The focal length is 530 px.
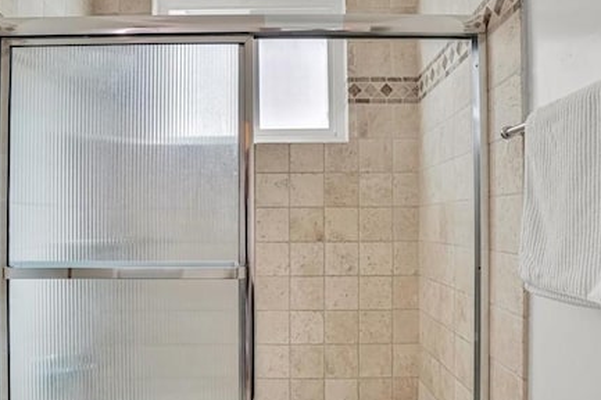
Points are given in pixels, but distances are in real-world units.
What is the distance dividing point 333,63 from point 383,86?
0.86ft

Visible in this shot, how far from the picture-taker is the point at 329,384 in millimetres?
2452

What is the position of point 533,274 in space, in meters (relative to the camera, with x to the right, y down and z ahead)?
(0.46, 0.15, 1.07)

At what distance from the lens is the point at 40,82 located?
62.0 inches

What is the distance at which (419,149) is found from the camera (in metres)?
2.44

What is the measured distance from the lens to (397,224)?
8.09 feet

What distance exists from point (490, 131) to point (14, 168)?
1.39 m

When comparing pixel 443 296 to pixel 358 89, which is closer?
pixel 443 296

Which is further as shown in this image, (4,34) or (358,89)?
(358,89)

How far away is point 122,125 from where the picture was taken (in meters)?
1.55

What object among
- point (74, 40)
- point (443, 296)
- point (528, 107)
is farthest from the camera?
point (443, 296)

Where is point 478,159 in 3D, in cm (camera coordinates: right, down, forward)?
(53, -12, 161)

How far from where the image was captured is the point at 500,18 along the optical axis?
1.48m

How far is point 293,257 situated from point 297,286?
136 mm

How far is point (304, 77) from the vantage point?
257 cm

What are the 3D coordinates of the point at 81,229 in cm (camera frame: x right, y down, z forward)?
(-63, 9, 153)

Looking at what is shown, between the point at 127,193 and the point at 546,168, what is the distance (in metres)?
1.09

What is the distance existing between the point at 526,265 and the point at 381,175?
54.6 inches

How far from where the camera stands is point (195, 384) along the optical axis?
1.53 metres

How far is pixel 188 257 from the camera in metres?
1.53

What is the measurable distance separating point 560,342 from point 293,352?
148 centimetres

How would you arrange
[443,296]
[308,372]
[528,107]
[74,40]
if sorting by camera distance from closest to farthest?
[528,107]
[74,40]
[443,296]
[308,372]

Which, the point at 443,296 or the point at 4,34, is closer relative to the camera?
the point at 4,34
